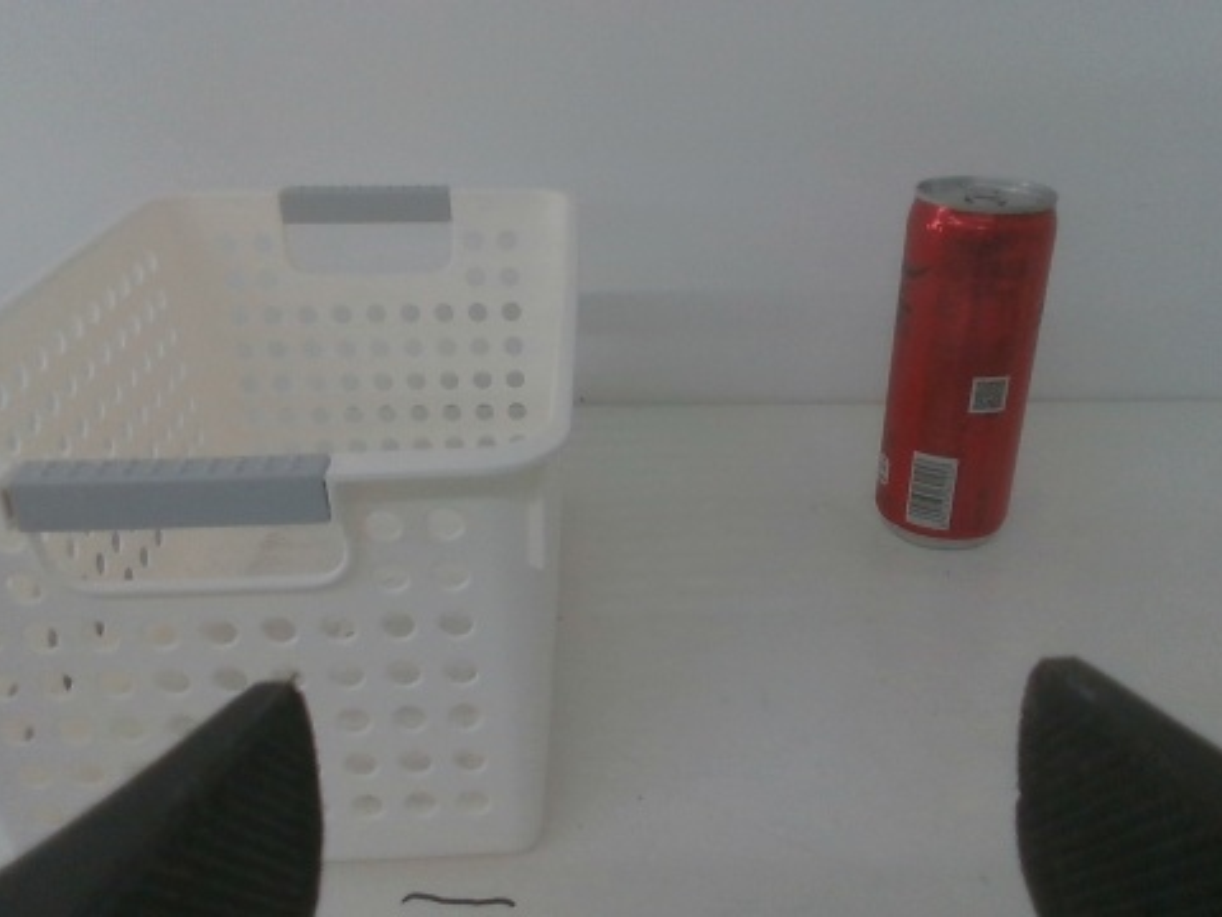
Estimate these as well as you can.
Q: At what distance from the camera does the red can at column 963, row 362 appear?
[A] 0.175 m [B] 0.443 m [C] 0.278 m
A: B
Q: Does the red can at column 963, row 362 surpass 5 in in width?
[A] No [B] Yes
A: A
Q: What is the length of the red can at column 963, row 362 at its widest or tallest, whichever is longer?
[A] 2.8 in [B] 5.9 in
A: B
